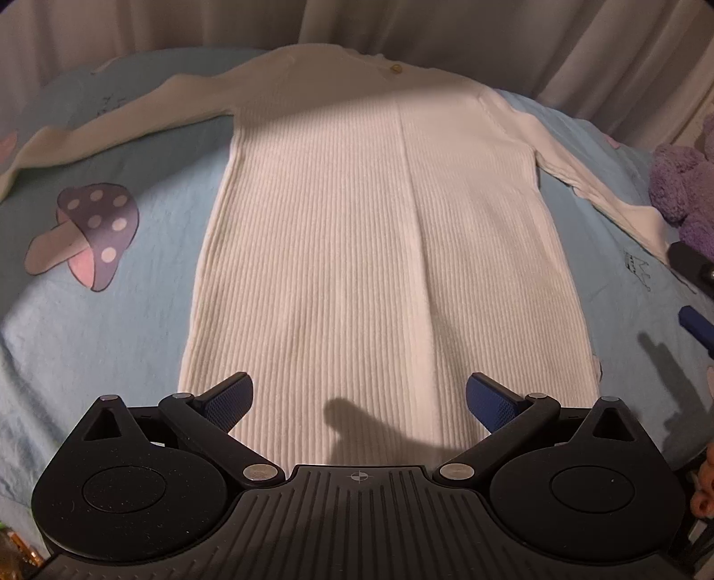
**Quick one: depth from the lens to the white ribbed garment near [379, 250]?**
250 mm.

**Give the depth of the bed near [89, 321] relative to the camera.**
189 mm.

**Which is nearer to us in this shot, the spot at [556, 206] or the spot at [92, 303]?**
The spot at [92, 303].

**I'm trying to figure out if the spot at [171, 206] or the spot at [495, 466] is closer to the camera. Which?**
The spot at [495, 466].

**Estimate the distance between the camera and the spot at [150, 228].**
234 mm.

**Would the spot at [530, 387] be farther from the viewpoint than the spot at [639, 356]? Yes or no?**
No.

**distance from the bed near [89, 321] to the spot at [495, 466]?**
267 mm.

